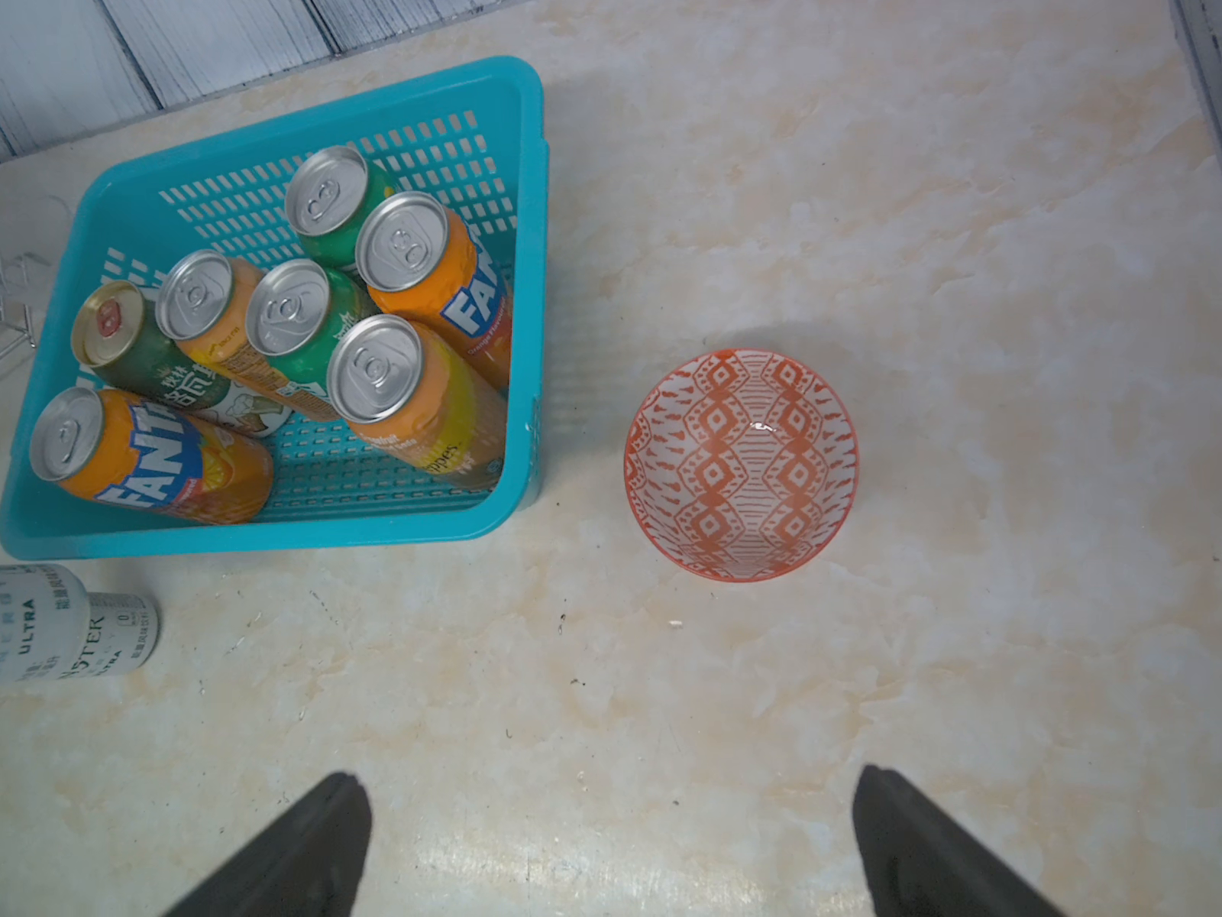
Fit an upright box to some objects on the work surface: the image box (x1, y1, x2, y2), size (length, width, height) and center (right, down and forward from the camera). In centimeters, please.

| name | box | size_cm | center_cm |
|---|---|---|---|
| orange patterned bowl | [624, 348, 858, 582] | [11.4, 11.0, 5.0] | [7.1, 0.8, 28.8] |

